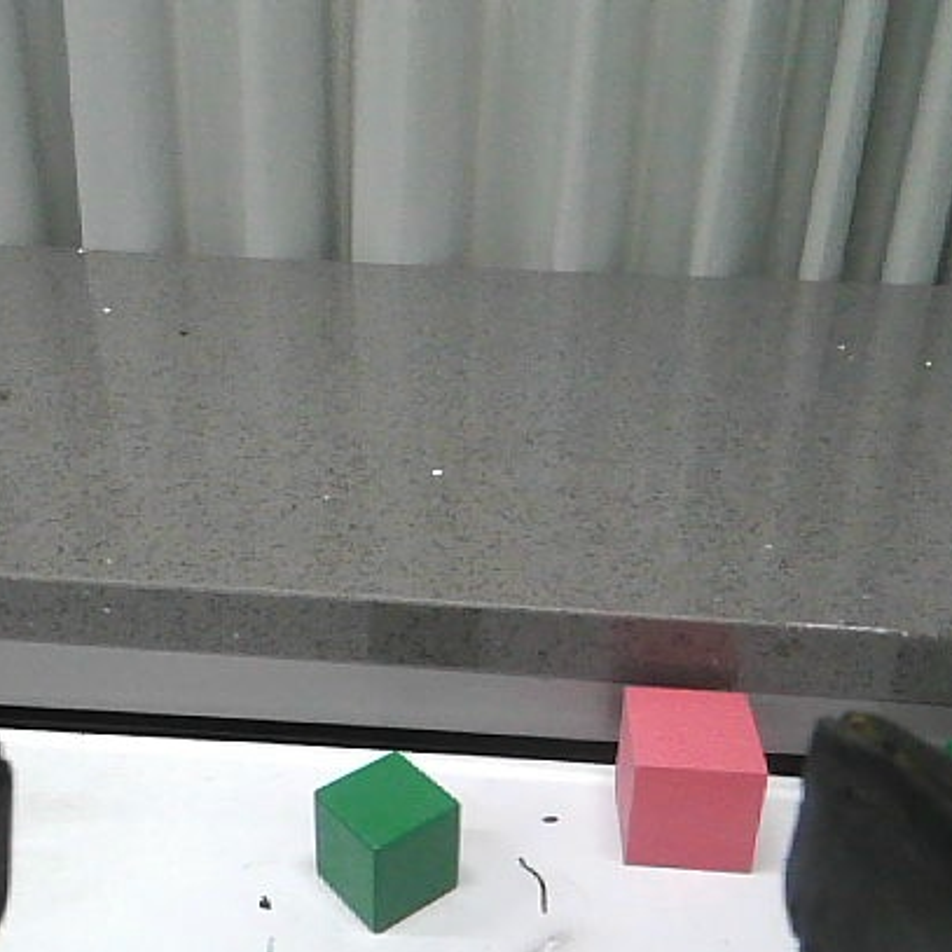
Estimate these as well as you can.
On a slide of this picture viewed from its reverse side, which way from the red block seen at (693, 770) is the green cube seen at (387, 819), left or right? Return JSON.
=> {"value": "right"}
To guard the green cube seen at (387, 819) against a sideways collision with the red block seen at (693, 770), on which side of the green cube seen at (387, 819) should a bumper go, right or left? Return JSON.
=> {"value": "right"}
